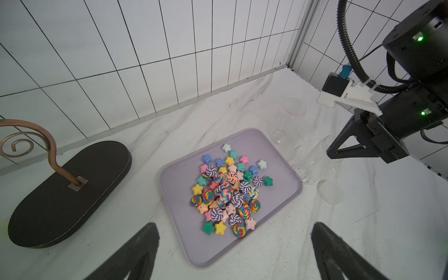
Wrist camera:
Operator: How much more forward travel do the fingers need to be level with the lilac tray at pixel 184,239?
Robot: Roughly 12.5 centimeters.
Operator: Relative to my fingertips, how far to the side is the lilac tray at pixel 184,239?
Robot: Around 8.9 centimeters left.
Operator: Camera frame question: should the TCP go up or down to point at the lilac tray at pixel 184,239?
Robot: That's a move down.
